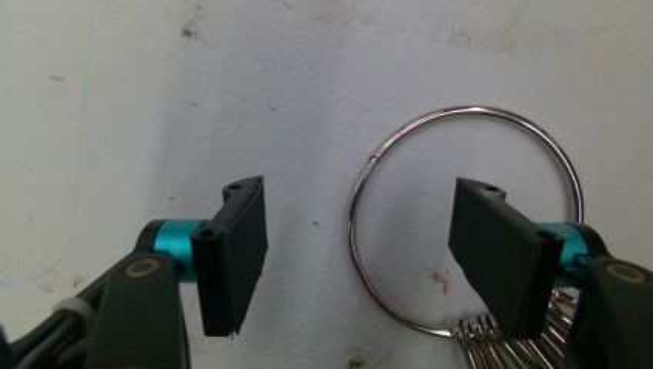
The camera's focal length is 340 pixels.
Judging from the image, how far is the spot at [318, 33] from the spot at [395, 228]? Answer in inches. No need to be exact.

It comes to 3 inches.

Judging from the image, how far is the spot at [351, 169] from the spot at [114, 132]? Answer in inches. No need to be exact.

It comes to 4 inches.

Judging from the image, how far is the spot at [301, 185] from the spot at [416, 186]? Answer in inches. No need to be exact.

It comes to 2 inches.

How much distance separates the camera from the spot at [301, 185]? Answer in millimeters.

About 132 millimeters.

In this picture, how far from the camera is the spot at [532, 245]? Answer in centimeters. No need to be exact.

Looks like 6 centimeters.

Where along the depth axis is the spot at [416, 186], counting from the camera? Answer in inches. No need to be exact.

The depth is 5 inches.

